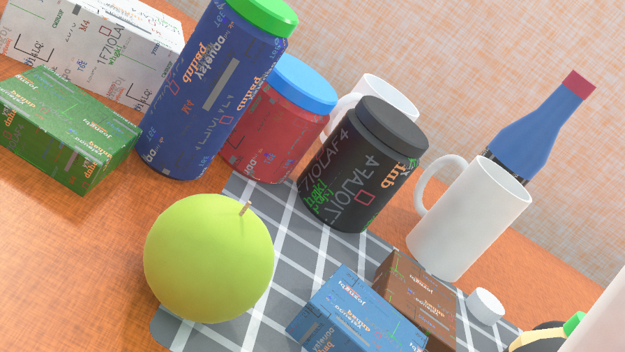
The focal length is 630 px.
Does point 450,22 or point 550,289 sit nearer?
point 550,289

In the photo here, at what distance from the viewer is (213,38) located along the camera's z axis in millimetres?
435

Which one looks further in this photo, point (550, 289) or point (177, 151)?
point (550, 289)

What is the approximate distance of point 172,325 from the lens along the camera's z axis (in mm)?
368

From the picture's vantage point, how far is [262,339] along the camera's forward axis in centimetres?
40.4

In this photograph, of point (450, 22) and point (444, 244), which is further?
point (450, 22)

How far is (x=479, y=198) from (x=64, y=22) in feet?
1.297

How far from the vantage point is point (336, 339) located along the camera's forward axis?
16.21 inches

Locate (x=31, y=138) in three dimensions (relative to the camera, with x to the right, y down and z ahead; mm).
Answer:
(-178, -24, 398)

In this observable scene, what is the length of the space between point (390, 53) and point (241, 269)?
66.2cm

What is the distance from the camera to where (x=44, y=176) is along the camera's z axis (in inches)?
15.92

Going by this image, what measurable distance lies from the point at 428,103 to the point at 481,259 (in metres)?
0.309

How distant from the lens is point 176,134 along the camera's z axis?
0.464m

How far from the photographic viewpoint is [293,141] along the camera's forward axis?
1.789 feet

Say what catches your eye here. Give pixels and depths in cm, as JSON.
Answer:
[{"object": "cap", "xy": [485, 306], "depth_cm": 61.1}, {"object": "box", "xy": [418, 300], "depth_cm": 50.7}, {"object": "jar", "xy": [361, 165], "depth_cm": 55.0}]

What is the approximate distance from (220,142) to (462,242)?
0.889ft

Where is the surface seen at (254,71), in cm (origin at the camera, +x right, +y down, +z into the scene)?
(-4.1, -7.4, 44.8)

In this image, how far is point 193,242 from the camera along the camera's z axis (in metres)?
0.341
